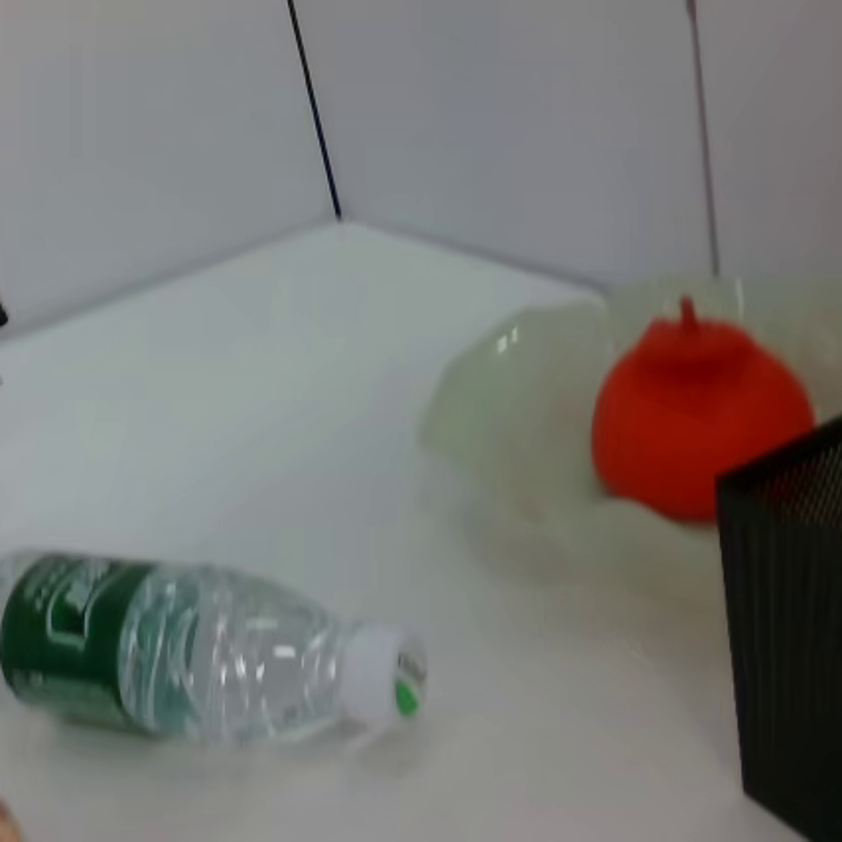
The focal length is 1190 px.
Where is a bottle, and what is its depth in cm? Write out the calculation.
Position in the image: (200, 653)
Edges: (177, 736), (202, 567)
Span in pixels = √((202 - 177)² + (736 - 567)²) = 171 px
Actual span ≈ 5.8 cm
Depth = focal length · actual span / span in pixels = 1190 · 5.8 / 171 = 40.4 cm
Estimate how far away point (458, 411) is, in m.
0.516
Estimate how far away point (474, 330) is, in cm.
71.4
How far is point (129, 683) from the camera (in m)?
0.410
